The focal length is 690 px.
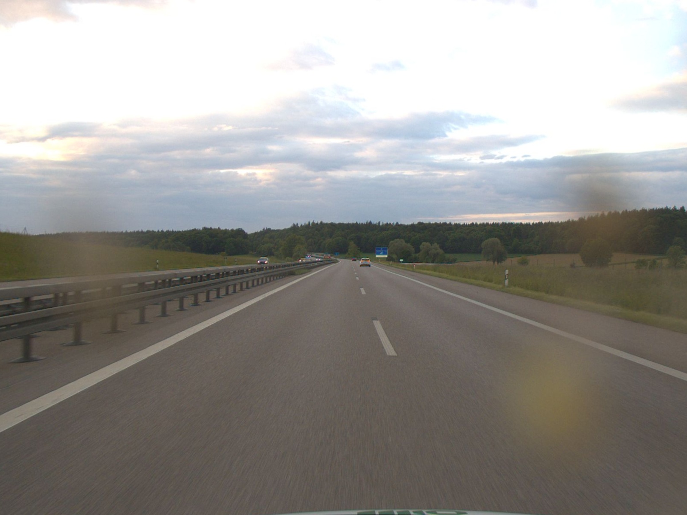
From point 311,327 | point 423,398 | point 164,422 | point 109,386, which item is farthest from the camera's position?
point 311,327

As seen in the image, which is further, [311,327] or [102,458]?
[311,327]

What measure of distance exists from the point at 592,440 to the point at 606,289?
22824 millimetres

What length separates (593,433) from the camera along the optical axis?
5.99 m

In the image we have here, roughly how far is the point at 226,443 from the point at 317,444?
0.73 metres

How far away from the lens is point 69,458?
16.9 feet

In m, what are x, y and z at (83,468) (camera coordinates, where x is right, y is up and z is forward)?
(-1.84, -1.43, 5.03)

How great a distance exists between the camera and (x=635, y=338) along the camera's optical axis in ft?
44.7

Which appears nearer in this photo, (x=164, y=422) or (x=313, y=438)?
(x=313, y=438)

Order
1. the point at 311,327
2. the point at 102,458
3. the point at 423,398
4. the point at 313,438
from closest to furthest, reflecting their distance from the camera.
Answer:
the point at 102,458 → the point at 313,438 → the point at 423,398 → the point at 311,327

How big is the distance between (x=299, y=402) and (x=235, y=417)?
0.93 m

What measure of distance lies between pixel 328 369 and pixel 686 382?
465cm

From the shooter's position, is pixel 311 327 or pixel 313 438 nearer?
pixel 313 438

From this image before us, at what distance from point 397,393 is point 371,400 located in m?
0.41

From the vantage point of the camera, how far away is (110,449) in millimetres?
5490

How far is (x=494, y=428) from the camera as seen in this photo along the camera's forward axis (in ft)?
20.1

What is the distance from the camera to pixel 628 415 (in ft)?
22.1

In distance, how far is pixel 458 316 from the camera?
17.8 meters

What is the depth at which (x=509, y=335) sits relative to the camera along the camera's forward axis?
1364cm

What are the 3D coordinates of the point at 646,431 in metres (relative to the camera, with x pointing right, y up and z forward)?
(2.71, -1.48, 6.10)

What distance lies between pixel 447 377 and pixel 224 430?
3.62 meters

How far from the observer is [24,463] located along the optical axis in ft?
16.8

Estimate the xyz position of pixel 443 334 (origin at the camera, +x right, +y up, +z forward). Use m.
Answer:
(1.98, -1.46, 13.67)
